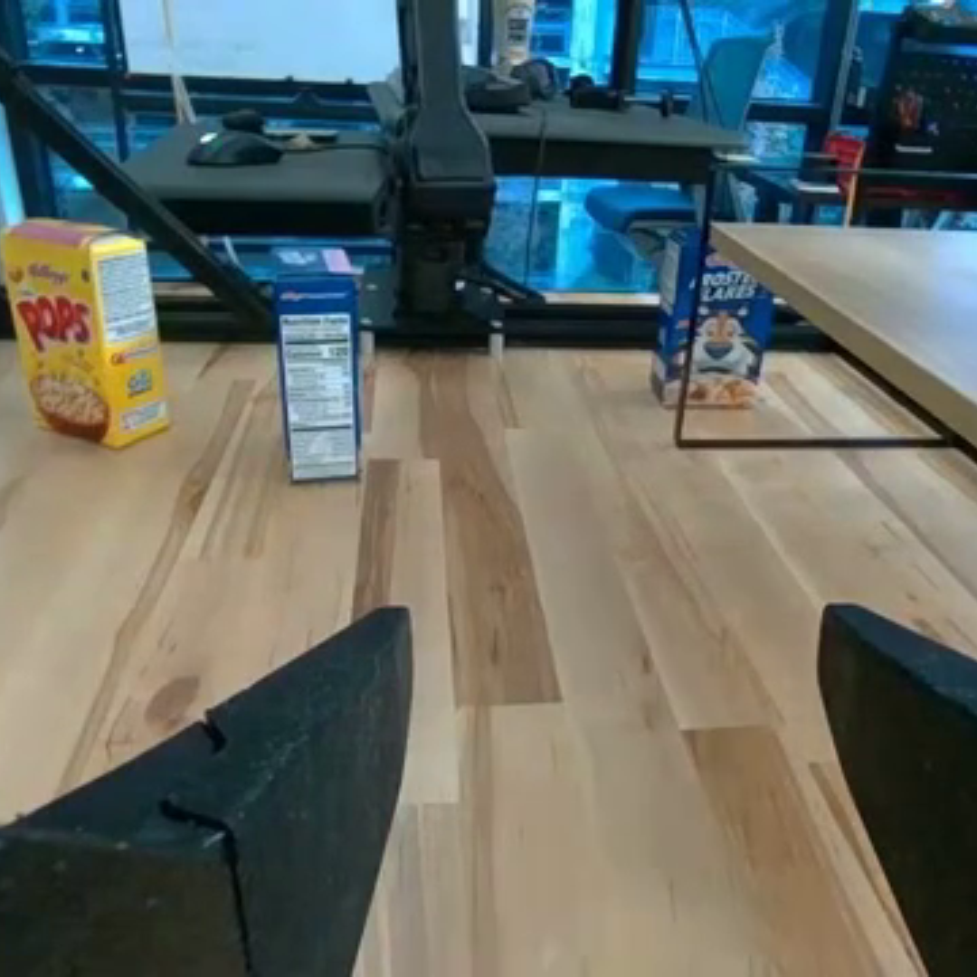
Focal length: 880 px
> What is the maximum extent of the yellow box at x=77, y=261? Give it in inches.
5.1
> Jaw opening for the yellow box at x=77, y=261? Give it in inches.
3.3
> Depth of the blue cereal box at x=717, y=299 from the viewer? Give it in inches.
24.3
